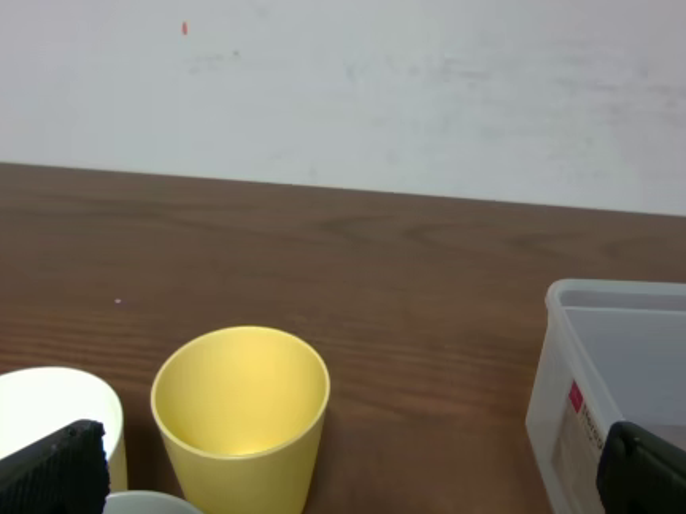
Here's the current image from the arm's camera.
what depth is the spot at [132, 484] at 26.6 centimetres from the camera.
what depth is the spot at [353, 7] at 51.5 centimetres from the camera.
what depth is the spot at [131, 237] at 49.0 centimetres from the camera.
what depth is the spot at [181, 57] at 55.5 centimetres from the camera.
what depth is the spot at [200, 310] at 40.1 centimetres from the camera.
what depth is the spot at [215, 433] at 27.1 centimetres from the camera.
